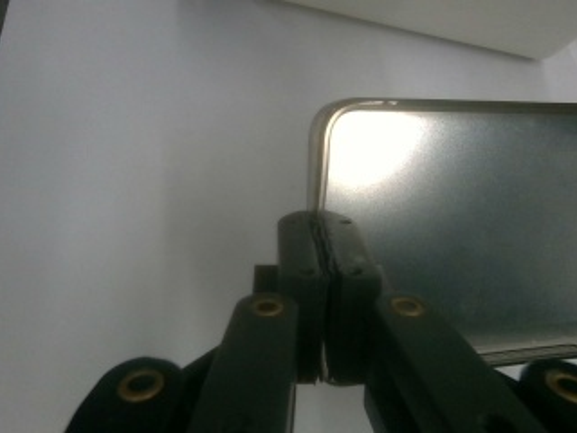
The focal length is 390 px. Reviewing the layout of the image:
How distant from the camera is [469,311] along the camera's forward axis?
0.114m

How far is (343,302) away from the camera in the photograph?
76mm

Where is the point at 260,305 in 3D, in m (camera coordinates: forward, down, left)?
(0.071, 0.016, 0.005)

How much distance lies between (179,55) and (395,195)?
165 mm

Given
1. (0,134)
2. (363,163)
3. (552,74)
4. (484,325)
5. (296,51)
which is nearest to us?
(363,163)

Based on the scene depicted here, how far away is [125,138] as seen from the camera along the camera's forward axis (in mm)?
184

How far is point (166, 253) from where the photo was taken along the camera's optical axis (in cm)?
17.0

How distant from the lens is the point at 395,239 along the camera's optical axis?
0.330 ft

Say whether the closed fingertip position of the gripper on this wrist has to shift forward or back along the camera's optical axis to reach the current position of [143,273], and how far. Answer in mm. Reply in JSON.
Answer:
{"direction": "forward", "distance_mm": 52}

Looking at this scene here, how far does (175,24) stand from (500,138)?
0.189 metres

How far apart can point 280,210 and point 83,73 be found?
11.8 cm

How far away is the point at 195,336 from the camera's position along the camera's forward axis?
16.2 centimetres

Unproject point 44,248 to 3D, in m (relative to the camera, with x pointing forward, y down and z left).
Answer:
(0.155, 0.013, 0.099)

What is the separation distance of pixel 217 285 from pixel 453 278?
10.1 centimetres

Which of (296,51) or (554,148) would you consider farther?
(296,51)

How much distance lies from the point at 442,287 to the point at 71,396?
0.135 metres

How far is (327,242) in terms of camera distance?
0.283 ft

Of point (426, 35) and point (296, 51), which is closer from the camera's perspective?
point (296, 51)

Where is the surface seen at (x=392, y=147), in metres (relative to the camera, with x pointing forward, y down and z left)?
(0.093, -0.016, -0.024)

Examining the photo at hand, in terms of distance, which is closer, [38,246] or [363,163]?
[363,163]

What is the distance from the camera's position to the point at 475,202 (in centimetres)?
10.2

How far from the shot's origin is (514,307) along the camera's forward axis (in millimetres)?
117

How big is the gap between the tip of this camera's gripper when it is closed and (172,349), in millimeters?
83

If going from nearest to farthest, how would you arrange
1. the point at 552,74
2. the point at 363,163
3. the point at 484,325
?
the point at 363,163 < the point at 484,325 < the point at 552,74

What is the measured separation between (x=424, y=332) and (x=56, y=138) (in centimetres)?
17.6

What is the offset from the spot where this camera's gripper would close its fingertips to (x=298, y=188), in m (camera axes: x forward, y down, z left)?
(0.092, -0.023, 0.000)

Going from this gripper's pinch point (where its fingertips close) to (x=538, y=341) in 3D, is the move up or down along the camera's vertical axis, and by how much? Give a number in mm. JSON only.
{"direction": "down", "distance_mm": 30}
